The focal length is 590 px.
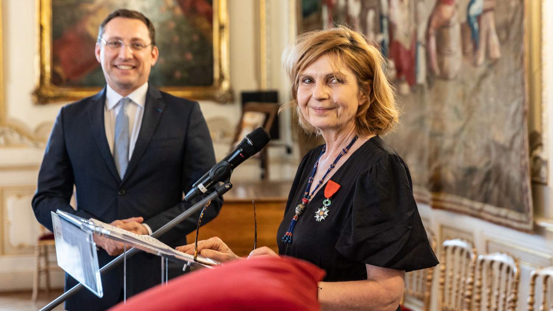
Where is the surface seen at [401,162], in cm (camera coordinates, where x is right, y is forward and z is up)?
(34, 159, -2)

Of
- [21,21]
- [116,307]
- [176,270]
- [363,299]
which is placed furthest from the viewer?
[21,21]

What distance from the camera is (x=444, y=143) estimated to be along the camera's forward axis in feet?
12.9

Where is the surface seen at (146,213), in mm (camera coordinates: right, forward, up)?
(-518, 2344, -232)

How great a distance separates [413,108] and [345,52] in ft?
9.20

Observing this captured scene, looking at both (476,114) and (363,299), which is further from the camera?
(476,114)

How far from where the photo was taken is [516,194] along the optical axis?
123 inches

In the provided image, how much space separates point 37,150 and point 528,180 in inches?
211

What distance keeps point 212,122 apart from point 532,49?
14.9 feet

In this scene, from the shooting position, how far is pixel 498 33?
3176mm

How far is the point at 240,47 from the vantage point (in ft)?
23.4

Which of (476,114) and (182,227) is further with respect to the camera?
(476,114)

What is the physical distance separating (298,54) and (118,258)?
2.55ft

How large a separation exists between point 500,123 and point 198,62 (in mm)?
4429

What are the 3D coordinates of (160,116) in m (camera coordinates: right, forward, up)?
(-0.48, 2.46, 0.16)

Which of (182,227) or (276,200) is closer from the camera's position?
(182,227)

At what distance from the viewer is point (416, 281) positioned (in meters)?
3.76

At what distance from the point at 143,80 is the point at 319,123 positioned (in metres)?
1.06

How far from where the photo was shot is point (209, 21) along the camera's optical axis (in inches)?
276

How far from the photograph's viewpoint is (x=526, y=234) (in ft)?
10.5

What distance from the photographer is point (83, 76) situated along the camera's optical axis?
6.73m

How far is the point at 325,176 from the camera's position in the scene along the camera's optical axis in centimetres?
175

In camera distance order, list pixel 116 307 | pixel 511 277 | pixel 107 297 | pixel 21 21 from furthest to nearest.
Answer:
pixel 21 21
pixel 511 277
pixel 107 297
pixel 116 307
